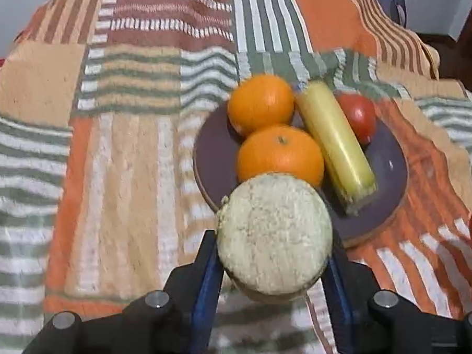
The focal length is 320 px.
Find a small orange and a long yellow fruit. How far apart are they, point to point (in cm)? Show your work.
Small orange: at (261, 101), depth ≈ 27.4 cm
Long yellow fruit: at (345, 162), depth ≈ 25.0 cm
Difference across the image ≈ 8.5 cm
Depth difference = 27.4 − 25.0 = 2.4 cm
Total distance = √(difference across the image² + depth difference²) = √(8.5² + 2.4²) = 8.8 cm
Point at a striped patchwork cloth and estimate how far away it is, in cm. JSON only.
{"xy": [67, 198], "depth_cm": 23.5}
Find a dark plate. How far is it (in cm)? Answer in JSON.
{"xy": [218, 143], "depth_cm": 28.4}
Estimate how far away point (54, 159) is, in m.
0.25
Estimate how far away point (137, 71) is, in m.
0.33
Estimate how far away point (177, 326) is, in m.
0.07
